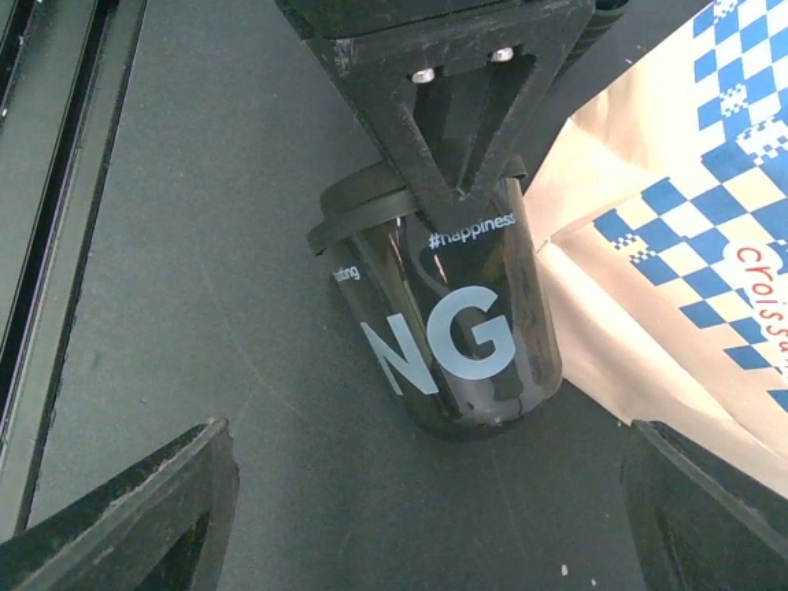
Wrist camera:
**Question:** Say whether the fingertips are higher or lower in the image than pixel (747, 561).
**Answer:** higher

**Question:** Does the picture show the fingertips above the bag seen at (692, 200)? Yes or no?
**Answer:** no

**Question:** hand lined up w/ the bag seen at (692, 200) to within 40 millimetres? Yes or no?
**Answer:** no

